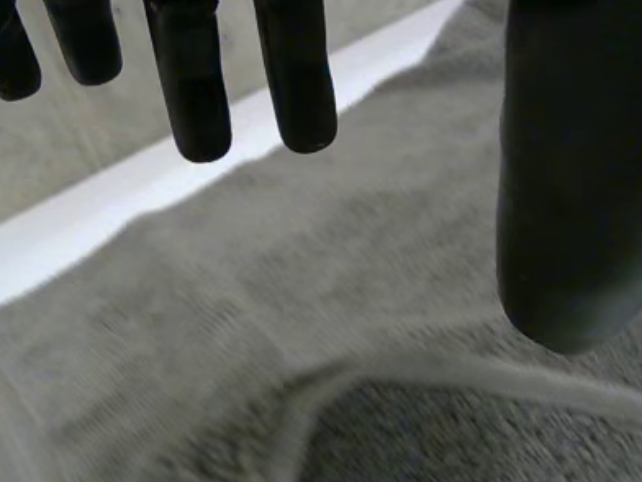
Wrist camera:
Please give distance of pixel column 167, row 130 from pixel column 92, row 187. Use cm. Just the number. 13.9
Say the depth of pixel column 118, row 82. Use cm. Just the number. 73.2
How much farther from the camera is pixel column 382, row 28 than pixel column 167, row 130? Use cm. Just the number. 15.7
Check whether the distance from the camera to pixel column 92, row 187 is below 200 cm. Yes.
distance camera pixel column 426, row 25
Use cm. Just the number. 84.2
